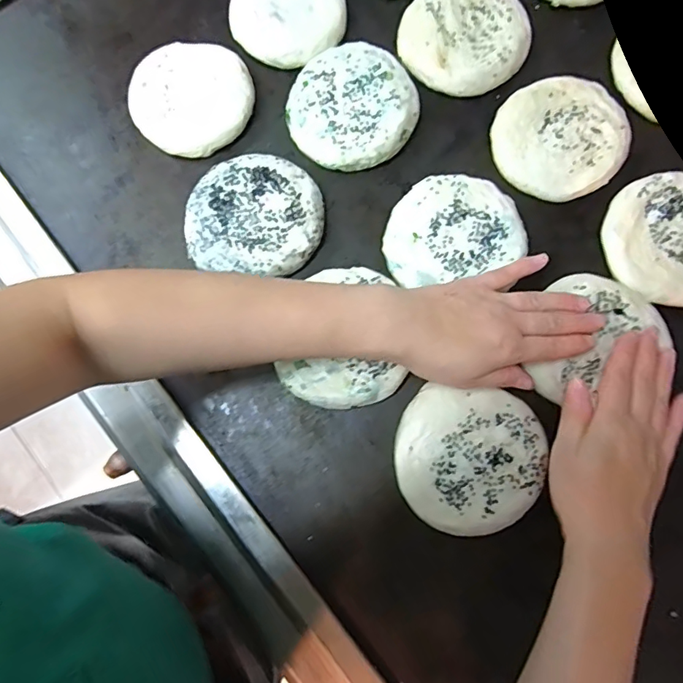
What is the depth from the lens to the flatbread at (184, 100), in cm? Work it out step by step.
Edges: (127, 100), (255, 100)
True span parallel to the image plane ~ 12.1 cm
Apparent span = 255 - 127 = 128 px
Focal length ~ 490 px
Depth = focal length * true span / apparent span = 490 * 12.1 / 128 = 46.3 cm
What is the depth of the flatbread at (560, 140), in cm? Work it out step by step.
Edges: (490, 139), (631, 139)
True span parallel to the image plane ~ 13.1 cm
Apparent span = 631 - 490 = 141 px
Depth = focal length * true span / apparent span = 490 * 13.1 / 141 = 45.5 cm
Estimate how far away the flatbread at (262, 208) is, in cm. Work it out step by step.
Edges: (184, 215), (324, 215)
True span parallel to the image plane ~ 12.7 cm
Apparent span = 324 - 184 = 140 px
Depth = focal length * true span / apparent span = 490 * 12.7 / 140 = 44.5 cm
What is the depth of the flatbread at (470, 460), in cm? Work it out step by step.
Edges: (393, 459), (548, 459)
True span parallel to the image plane ~ 12.7 cm
Apparent span = 548 - 393 = 155 px
Depth = focal length * true span / apparent span = 490 * 12.7 / 155 = 40.1 cm
